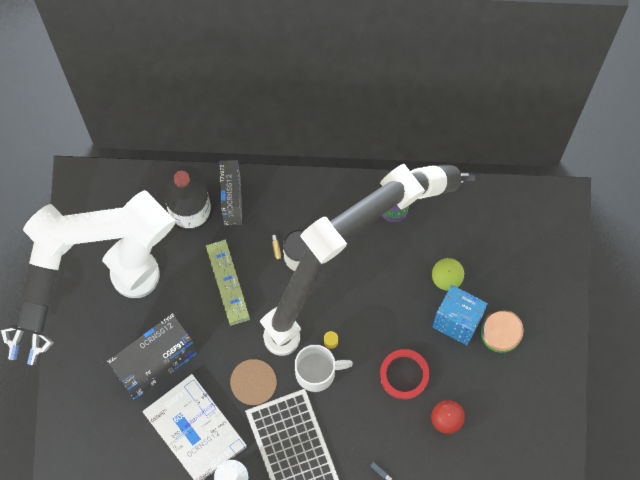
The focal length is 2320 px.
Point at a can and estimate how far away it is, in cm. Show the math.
Pixel: (502, 331)
Edges: (502, 310), (502, 352)
Span in the image = 352 - 310 = 42 px
Physical span ≈ 8.7 cm
Distance = focal length × physical span / span in the image = 2320 × 8.7 / 42 = 480.6 cm
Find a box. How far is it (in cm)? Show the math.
Pixel: (153, 356)
Edges: (120, 380), (186, 332)
Span in the image = √((186 - 120)² + (380 - 332)²) = 82 px
Physical span ≈ 16.1 cm
Distance = focal length × physical span / span in the image = 2320 × 16.1 / 82 = 455.5 cm
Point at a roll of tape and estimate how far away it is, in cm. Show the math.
Pixel: (418, 360)
Edges: (404, 349), (404, 398)
Span in the image = 398 - 349 = 49 px
Physical span ≈ 10.1 cm
Distance = focal length × physical span / span in the image = 2320 × 10.1 / 49 = 478.2 cm
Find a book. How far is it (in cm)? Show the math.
Pixel: (194, 428)
Edges: (167, 393), (220, 463)
Span in the image = √((220 - 167)² + (463 - 393)²) = 88 px
Physical span ≈ 18.0 cm
Distance = focal length × physical span / span in the image = 2320 × 18.0 / 88 = 474.5 cm
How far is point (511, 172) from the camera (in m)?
5.72
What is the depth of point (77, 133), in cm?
574.4
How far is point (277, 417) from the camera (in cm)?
472.9
